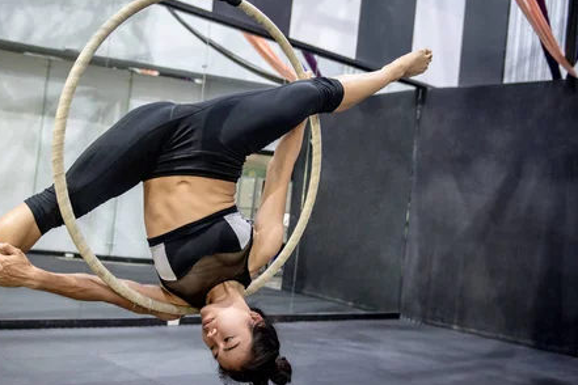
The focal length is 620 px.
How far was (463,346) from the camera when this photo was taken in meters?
5.55

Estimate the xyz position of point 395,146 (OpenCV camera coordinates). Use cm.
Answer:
(115, -50, 683)

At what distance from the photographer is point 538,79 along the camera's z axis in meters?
6.52

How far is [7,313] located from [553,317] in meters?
4.57

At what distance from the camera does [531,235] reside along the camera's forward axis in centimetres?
581

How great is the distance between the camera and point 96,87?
218 inches

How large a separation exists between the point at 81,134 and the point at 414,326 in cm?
376

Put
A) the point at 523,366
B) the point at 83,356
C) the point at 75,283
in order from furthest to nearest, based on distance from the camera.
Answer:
1. the point at 523,366
2. the point at 83,356
3. the point at 75,283

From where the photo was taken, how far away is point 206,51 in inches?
232

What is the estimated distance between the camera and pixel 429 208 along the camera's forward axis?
21.5 ft

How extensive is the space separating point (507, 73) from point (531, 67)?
244 millimetres

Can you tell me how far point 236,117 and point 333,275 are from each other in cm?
508

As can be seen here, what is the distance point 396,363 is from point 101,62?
142 inches

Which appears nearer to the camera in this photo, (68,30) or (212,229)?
(212,229)

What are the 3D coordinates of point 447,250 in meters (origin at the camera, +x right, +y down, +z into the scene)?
(1.60, 0.59, 6.36)

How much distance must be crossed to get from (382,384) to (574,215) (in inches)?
104

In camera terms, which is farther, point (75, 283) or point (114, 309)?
point (114, 309)

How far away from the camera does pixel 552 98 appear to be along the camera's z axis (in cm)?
577

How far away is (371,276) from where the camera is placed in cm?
689

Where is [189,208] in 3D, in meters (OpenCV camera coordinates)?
(-0.36, 0.06, 2.25)

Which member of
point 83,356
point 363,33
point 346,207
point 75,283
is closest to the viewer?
point 75,283

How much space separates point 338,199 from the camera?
7.22 meters

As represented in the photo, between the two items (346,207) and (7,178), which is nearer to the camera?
(7,178)
